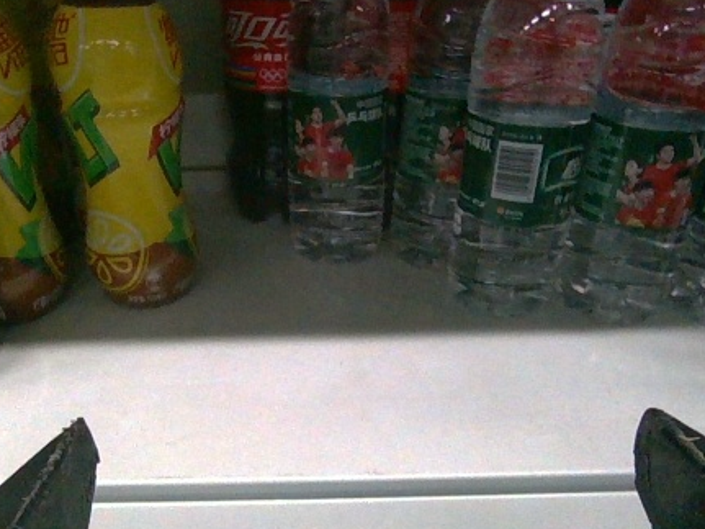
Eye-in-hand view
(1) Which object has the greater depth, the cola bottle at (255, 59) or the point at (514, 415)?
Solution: the cola bottle at (255, 59)
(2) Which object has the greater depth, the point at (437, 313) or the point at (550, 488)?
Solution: the point at (437, 313)
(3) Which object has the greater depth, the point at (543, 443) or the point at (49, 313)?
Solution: the point at (49, 313)
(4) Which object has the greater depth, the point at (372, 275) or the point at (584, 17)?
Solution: the point at (372, 275)
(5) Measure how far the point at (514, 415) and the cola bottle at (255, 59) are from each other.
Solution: around 28.4 centimetres
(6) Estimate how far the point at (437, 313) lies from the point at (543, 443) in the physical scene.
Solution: around 11.8 centimetres
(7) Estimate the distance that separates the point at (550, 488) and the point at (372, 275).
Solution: around 19.4 centimetres
